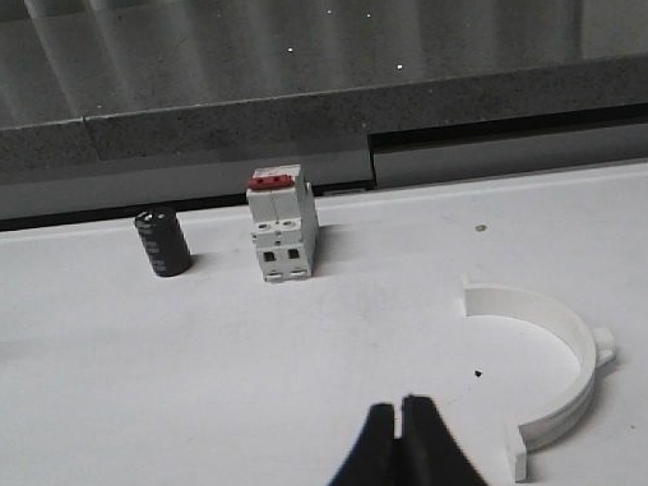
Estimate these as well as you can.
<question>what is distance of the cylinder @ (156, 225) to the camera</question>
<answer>Around 462 millimetres</answer>
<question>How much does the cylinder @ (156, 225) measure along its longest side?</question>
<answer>Around 52 millimetres</answer>
